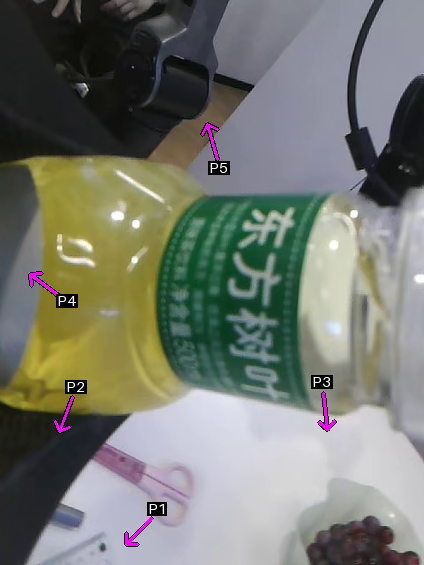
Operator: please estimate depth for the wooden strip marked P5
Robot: approximately 238.6 cm
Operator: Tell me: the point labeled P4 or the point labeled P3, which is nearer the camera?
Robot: the point labeled P4
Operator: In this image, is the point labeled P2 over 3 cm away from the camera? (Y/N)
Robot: Y
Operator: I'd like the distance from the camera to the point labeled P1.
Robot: approximately 35.9 cm
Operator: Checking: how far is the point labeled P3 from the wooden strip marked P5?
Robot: approximately 209.2 cm
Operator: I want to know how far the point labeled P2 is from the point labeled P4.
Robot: approximately 2.8 cm
